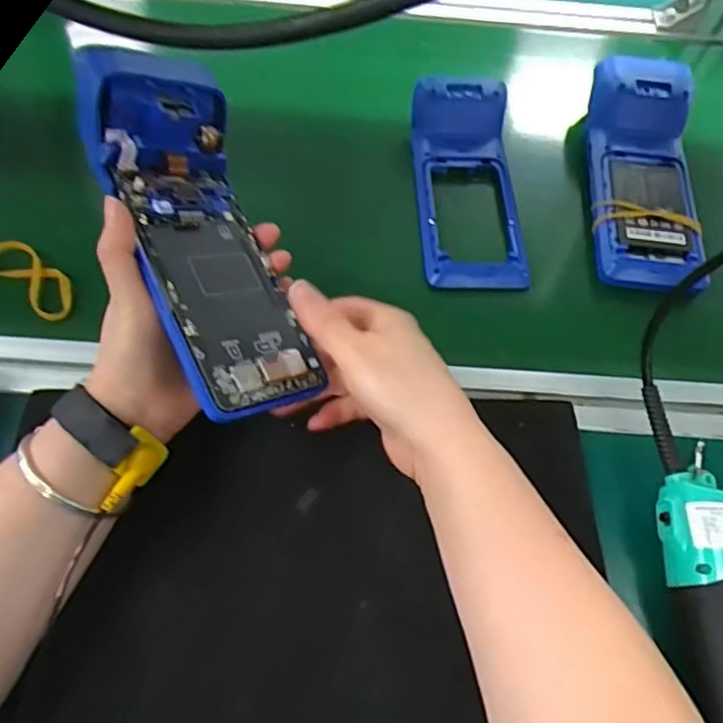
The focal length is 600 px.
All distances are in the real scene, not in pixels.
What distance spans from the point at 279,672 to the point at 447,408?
170 millimetres

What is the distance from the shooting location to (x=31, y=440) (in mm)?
312

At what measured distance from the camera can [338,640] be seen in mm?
330

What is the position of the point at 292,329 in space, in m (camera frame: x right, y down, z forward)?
(-0.041, -0.019, 0.359)

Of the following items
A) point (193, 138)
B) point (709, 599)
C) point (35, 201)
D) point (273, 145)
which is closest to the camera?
point (709, 599)

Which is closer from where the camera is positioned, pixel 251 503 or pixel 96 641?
pixel 96 641

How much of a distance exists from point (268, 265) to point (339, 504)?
0.15m

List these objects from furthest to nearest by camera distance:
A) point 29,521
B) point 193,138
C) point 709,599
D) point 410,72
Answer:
1. point 410,72
2. point 193,138
3. point 709,599
4. point 29,521

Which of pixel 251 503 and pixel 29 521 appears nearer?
pixel 29 521

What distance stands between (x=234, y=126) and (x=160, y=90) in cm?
15.8

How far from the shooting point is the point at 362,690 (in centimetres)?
33.1

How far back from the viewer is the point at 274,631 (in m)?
0.33

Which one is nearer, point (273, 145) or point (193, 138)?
point (193, 138)

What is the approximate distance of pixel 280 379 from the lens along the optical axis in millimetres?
332

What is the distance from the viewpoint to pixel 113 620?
312mm

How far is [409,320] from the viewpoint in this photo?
1.087ft

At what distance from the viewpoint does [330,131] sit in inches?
22.03

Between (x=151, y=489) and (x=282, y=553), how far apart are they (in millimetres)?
83

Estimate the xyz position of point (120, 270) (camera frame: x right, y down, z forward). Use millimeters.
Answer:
(-129, -49, 320)

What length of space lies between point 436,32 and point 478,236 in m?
0.26

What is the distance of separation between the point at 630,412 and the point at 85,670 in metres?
0.37

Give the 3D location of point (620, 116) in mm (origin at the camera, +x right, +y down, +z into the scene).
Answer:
(223, -211, 514)

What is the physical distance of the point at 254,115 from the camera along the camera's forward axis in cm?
51.8
